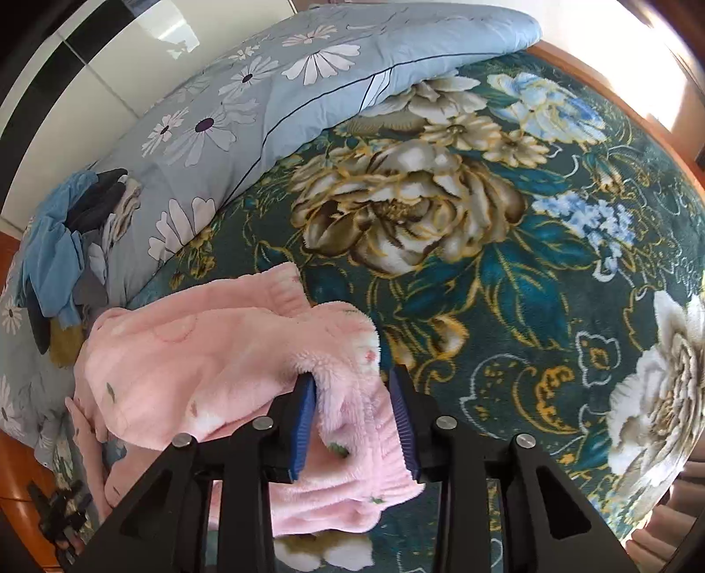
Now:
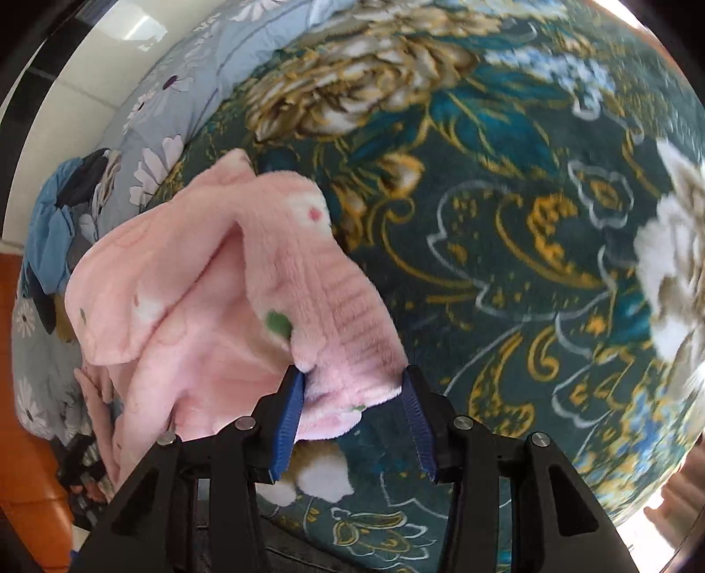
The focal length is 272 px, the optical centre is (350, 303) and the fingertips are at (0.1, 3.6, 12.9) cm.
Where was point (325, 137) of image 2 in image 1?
[380, 273]
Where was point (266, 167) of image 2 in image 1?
[316, 288]
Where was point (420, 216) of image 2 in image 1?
[458, 378]
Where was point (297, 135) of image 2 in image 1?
[350, 260]
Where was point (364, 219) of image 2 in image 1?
[411, 373]
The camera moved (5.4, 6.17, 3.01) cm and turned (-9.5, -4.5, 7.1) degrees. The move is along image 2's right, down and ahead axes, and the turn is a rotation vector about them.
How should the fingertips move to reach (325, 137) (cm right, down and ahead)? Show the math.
Same point in image 1: (380, 273)
Lens distortion: too large to triangulate
Estimated depth ≈ 17.5 cm
Right of the camera ≈ -1.9 cm
Down from the camera ≈ -12.3 cm
Offset = (right, down, depth) − fingertips = (-1.9, -12.3, 17.5) − (0.1, 3.6, 12.9) = (-2.0, -15.9, 4.6) cm
Between the fingers? no
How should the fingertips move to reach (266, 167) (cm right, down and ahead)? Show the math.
Same point in image 1: (316, 288)
Lens distortion: too large to triangulate
Estimated depth ≈ 19.7 cm
Right of the camera ≈ -6.9 cm
Down from the camera ≈ -11.2 cm
Offset = (right, down, depth) − fingertips = (-6.9, -11.2, 19.7) − (0.1, 3.6, 12.9) = (-7.0, -14.8, 6.8) cm
Between the fingers? no
